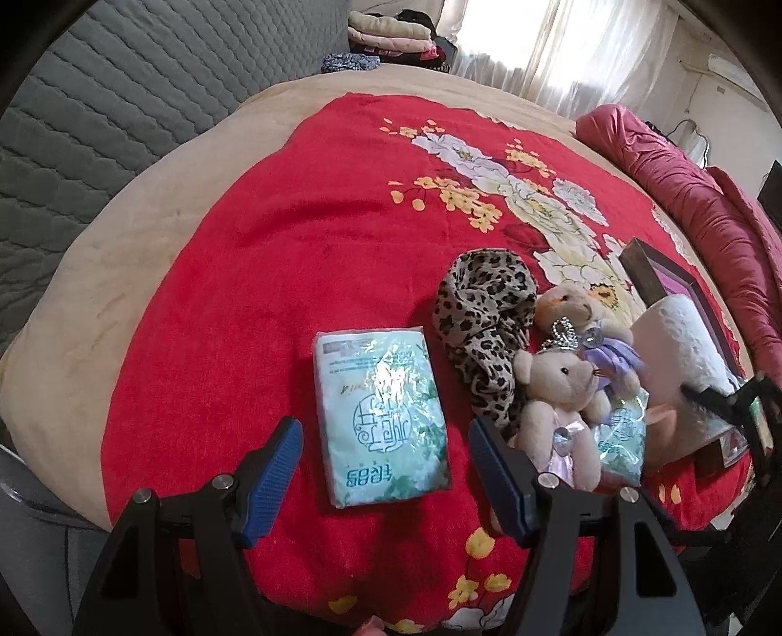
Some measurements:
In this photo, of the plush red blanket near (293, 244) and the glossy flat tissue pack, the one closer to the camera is the glossy flat tissue pack.
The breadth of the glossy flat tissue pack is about 5.2 centimetres.
